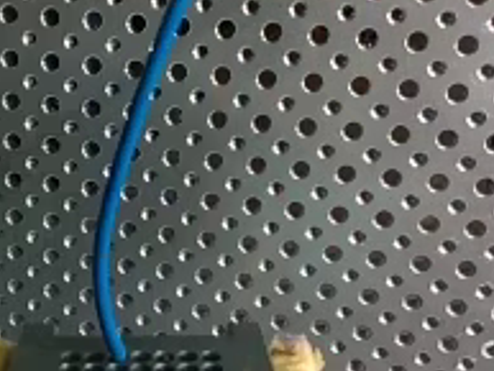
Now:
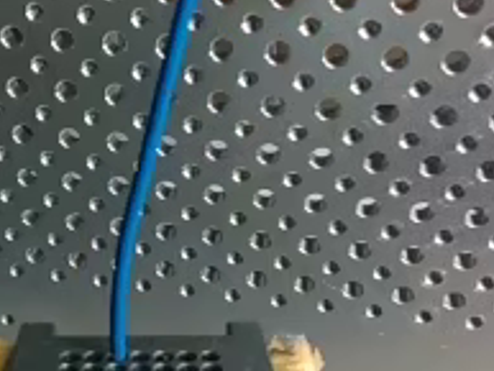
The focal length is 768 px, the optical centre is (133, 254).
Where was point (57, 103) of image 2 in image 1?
out of view
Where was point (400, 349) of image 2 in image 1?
out of view
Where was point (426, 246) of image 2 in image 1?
out of view
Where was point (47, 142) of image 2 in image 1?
out of view
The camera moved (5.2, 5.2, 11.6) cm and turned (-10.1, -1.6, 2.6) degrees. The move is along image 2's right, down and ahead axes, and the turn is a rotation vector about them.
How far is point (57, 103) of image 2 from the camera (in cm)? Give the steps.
Same point in image 1: out of view, so can't triangulate
Depth ≈ 30.3 cm
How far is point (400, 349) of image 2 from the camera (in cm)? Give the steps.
Same point in image 1: out of view, so can't triangulate
Depth ≈ 33.7 cm
